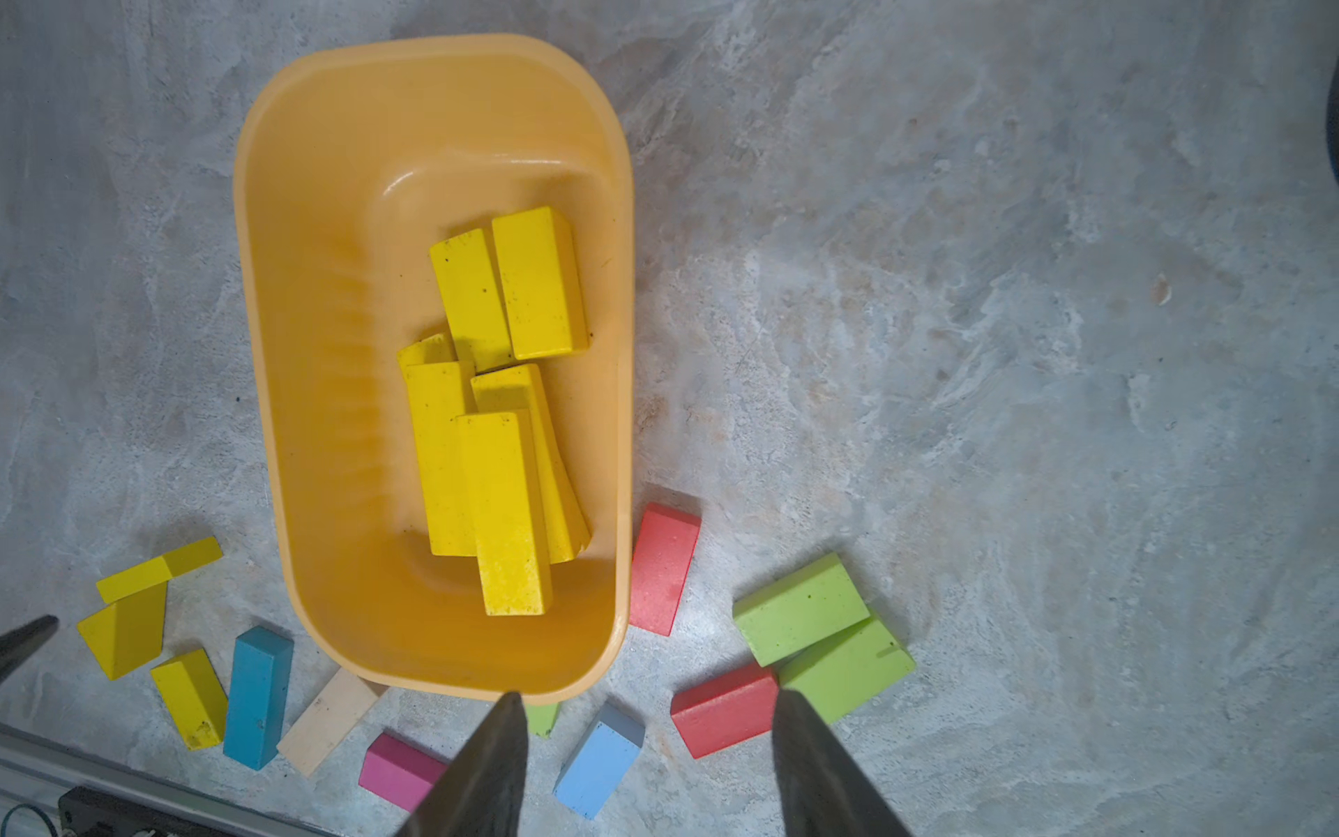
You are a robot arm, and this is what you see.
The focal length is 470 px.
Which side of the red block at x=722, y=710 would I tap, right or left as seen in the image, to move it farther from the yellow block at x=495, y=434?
Left
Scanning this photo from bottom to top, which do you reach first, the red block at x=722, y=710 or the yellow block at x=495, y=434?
The red block
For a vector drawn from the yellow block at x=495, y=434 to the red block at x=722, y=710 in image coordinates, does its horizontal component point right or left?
Right
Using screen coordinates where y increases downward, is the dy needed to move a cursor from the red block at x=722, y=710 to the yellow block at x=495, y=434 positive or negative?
Negative
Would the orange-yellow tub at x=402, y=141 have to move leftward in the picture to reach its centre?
No
